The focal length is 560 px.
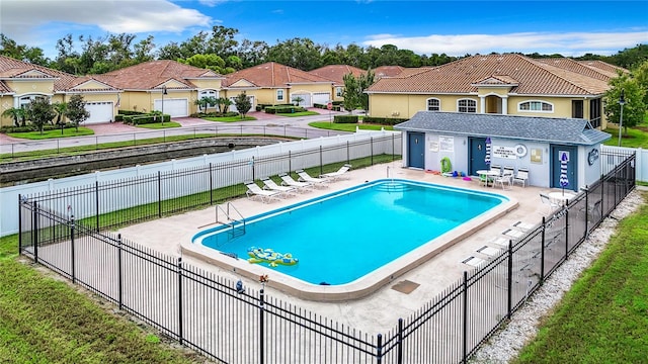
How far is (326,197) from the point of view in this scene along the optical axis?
2231cm

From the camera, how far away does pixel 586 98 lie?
35.3 metres

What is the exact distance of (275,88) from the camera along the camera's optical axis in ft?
217

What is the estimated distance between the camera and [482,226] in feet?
57.0

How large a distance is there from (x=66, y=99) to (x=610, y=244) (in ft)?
150

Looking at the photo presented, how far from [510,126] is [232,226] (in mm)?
13039

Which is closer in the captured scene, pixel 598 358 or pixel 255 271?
pixel 598 358

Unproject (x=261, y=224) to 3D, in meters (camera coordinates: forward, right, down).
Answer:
(18.77, -2.07, 1.43)

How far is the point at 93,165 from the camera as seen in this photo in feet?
111

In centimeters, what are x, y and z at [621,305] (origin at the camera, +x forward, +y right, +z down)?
(1111, 586, 245)

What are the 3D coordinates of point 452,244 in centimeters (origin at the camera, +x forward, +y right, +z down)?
(1554, 353, 172)

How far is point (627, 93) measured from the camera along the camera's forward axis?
33625mm

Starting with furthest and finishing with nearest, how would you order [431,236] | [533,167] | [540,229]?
[533,167]
[431,236]
[540,229]

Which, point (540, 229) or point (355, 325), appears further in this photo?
point (540, 229)

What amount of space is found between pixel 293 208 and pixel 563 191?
32.0 feet

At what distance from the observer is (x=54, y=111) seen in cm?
4331

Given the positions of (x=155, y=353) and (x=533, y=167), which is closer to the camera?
(x=155, y=353)

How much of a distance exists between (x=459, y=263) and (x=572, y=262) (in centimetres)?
281

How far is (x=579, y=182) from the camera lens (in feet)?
71.7

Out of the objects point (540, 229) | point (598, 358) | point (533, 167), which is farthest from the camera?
point (533, 167)

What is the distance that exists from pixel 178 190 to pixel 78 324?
1162cm

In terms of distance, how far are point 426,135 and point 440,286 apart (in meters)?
15.2

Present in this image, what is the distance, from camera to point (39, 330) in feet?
33.2
